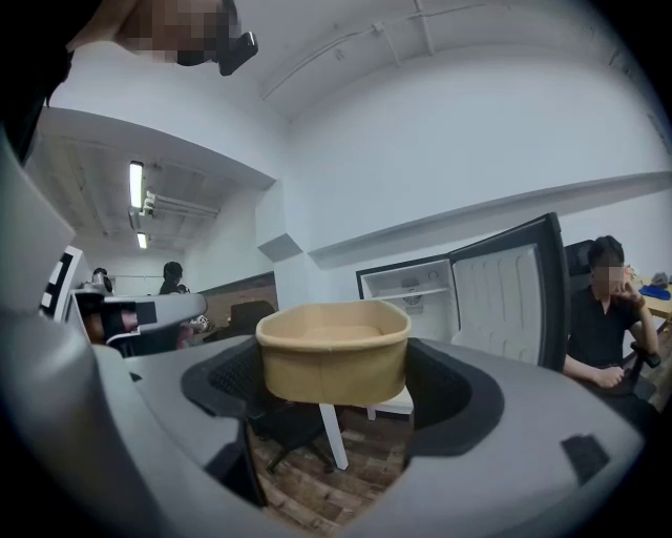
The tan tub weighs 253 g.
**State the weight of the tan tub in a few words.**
253 g

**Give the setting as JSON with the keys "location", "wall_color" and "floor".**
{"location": "indoor room", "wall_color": "white", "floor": "brown wood-look planks"}

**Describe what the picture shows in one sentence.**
A fisheye view from a grey gripper shows a tan tub between its black-padded jaws, with an open mini fridge behind it and a person seated on the right in a white-walled room.

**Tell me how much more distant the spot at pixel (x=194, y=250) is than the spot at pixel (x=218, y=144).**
Roughly 94.5 inches

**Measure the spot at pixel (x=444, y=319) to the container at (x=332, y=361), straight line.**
Roughly 32.4 inches

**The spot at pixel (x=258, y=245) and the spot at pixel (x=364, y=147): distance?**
Roughly 44.0 inches

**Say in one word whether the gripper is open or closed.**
Open

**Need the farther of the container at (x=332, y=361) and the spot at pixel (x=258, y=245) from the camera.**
The spot at pixel (x=258, y=245)

